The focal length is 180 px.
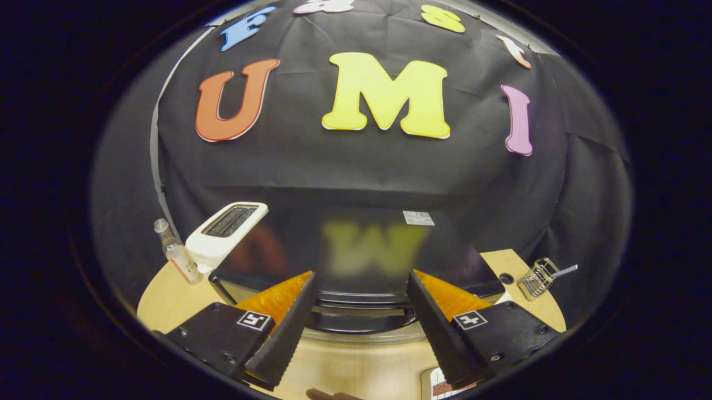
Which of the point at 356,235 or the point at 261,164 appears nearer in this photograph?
the point at 356,235

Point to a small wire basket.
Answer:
[538,277]

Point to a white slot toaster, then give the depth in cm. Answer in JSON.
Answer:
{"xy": [225, 232], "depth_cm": 28.1}

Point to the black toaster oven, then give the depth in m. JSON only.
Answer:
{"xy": [364, 241], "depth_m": 0.228}

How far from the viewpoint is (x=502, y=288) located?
0.13 m

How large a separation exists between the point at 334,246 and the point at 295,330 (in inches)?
5.58

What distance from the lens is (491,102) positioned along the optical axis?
1.265 ft

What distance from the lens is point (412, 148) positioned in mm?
457

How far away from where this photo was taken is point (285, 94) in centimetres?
39.6

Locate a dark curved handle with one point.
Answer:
(359,317)

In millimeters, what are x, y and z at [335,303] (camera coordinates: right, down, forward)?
(-19, 103, 135)

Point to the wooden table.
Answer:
(359, 366)

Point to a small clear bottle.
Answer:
[176,252]

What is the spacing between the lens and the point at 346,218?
0.29 metres

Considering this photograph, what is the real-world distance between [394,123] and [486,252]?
0.53m

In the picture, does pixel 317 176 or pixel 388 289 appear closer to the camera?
pixel 388 289

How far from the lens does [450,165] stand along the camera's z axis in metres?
0.47

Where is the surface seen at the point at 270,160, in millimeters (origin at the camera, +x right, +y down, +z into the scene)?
(-235, -125, 457)

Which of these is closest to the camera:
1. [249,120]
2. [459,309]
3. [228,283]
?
[459,309]

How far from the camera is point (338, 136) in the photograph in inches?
17.62

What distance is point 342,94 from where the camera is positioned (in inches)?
16.07

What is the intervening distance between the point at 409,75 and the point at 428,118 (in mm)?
161

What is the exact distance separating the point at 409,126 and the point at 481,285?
44.5 cm
